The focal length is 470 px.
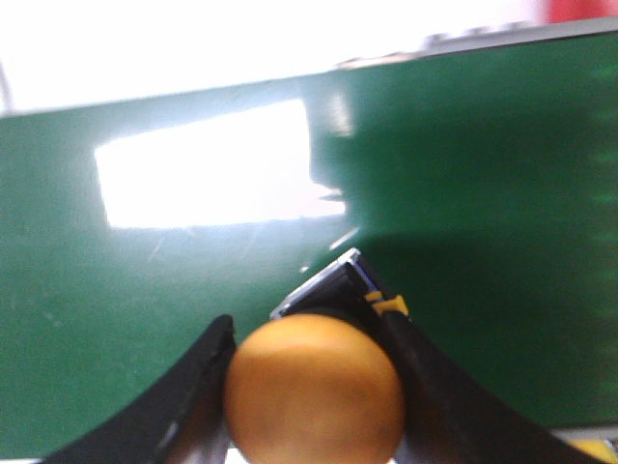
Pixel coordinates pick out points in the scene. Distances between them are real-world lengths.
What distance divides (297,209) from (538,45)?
0.105 metres

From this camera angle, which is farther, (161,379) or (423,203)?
(423,203)

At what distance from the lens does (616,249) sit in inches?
6.94

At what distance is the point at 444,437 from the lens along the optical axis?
6.9 centimetres

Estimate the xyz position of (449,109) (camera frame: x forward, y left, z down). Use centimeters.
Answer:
(17.6, -5.3, -4.1)

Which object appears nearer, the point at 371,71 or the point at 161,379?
the point at 161,379

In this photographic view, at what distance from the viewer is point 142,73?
10.28 inches

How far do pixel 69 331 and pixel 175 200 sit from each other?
0.239 ft

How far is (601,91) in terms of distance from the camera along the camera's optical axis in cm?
17.1

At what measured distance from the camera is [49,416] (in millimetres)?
207

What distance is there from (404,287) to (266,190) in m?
0.066

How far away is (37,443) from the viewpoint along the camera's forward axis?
20.9 centimetres

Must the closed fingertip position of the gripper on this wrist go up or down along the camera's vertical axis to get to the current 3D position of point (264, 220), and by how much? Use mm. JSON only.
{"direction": "up", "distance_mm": 32}

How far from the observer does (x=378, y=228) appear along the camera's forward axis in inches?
7.24

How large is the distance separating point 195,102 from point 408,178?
0.288 ft

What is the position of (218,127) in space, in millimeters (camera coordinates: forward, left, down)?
(186, 34, -37)

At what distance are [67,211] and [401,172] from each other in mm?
136

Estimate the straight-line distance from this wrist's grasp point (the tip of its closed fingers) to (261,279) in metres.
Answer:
0.078

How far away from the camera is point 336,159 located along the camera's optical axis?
0.599ft

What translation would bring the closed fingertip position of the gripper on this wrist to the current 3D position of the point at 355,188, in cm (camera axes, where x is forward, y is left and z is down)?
(6.7, -1.6, -4.4)

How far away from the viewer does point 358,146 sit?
0.181m

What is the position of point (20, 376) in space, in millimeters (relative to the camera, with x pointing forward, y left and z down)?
(207, 123, 67)

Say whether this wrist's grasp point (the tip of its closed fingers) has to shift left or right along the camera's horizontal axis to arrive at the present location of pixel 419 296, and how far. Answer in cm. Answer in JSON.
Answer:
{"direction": "right", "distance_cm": 4.1}

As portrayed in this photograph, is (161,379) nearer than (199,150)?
Yes

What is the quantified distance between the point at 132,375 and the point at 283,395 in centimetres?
13.7
